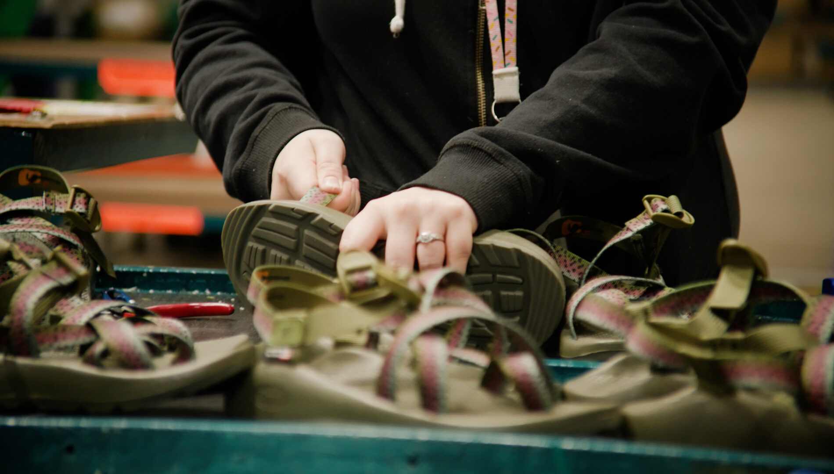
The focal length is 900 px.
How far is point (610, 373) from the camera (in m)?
0.619
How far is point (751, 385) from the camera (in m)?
0.530
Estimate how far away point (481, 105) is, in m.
0.869
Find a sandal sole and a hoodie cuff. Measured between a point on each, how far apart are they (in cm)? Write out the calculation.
Sandal sole: at (318, 250), depth ≈ 71.4 cm
Hoodie cuff: at (480, 186), depth ≈ 70.2 cm
Gap in the image plane ≈ 13.8 cm
Depth gap = 71.4 - 70.2 = 1.2 cm
Straight-line distance = √(gap in the image plane² + depth gap²) = √(13.8² + 1.2²) = 13.9 cm
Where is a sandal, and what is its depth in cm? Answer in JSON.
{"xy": [385, 355], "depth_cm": 55.1}
